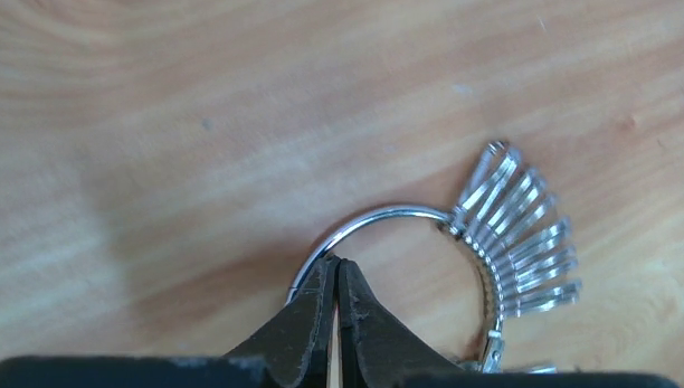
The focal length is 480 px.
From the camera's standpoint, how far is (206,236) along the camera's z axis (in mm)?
138

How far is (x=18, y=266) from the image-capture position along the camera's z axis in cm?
12.1

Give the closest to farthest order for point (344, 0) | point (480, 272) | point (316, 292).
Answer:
point (316, 292) < point (344, 0) < point (480, 272)

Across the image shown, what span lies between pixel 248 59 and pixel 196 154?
0.101ft

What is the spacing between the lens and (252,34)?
0.451 feet

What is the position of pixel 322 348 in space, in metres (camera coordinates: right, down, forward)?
(-0.004, 0.027, 0.084)

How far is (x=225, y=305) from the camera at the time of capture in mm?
142

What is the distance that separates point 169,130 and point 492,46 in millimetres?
110

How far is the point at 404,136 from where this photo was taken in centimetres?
15.9

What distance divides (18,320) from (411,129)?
0.125 m

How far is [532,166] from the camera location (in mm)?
180

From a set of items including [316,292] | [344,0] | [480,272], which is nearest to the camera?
[316,292]

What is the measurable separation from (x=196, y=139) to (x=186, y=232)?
0.026 meters

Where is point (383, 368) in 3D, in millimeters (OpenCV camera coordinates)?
(6, 26, 71)

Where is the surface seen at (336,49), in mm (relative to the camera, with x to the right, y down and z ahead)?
(-2, -43, 147)

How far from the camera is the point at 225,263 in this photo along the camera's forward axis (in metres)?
0.141

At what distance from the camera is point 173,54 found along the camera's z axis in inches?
5.13

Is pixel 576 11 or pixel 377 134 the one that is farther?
pixel 576 11

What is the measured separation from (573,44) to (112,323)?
0.182m

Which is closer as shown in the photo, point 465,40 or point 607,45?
point 465,40

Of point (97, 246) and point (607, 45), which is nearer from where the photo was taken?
point (97, 246)

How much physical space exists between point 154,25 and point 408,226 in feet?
0.318

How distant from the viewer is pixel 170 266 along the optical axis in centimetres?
13.5
